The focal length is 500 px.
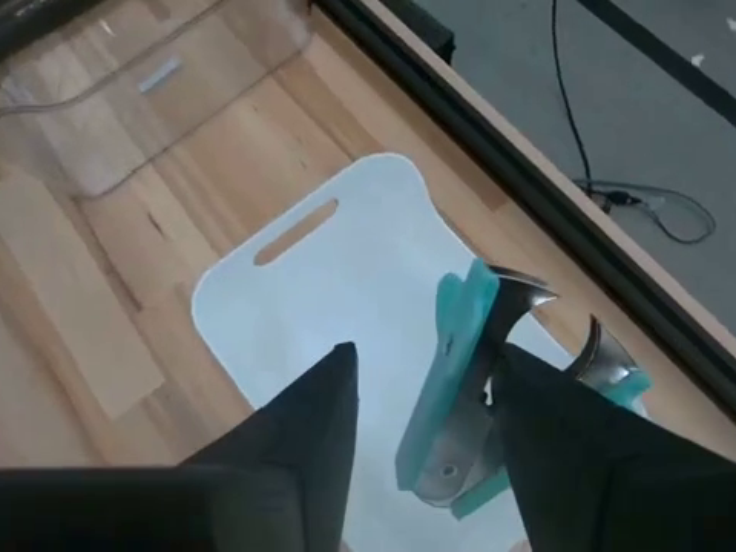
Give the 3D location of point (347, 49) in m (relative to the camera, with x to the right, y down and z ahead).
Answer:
(-0.016, -0.177, 0.390)

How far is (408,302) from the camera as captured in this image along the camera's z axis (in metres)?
0.319

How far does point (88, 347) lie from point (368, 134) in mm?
240

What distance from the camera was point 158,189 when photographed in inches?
14.26

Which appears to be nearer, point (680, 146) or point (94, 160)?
point (94, 160)

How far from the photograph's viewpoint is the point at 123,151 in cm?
35.6

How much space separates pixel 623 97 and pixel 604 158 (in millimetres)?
207

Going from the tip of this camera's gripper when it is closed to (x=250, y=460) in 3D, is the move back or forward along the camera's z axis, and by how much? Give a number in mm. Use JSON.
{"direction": "back", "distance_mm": 50}

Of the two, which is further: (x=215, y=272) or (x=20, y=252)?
(x=20, y=252)

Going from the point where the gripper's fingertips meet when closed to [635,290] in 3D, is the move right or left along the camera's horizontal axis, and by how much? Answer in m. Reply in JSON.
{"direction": "right", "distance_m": 0.150}

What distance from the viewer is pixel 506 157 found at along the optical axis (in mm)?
335

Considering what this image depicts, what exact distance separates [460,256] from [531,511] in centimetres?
20.8

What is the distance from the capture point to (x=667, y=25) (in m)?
1.418

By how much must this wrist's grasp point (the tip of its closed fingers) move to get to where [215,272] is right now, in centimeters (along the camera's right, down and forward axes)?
(-9.0, -2.1, 14.3)

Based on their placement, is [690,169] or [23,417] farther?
[690,169]

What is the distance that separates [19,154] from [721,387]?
0.435 m

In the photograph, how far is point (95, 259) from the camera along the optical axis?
0.348 metres

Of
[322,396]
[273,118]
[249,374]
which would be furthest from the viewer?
[273,118]

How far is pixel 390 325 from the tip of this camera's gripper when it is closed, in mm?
206

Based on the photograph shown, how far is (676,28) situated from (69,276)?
169.6 cm

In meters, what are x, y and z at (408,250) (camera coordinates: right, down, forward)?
(0.027, -0.016, 0.325)

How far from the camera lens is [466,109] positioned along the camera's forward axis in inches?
13.77

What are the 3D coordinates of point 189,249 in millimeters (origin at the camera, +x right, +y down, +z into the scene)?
(-122, -18, 345)

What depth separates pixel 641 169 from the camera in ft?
4.210

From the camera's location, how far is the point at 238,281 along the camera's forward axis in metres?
0.258

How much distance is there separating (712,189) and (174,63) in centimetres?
137.6

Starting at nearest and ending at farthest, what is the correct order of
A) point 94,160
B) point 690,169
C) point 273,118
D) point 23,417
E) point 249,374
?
point 249,374, point 23,417, point 94,160, point 273,118, point 690,169
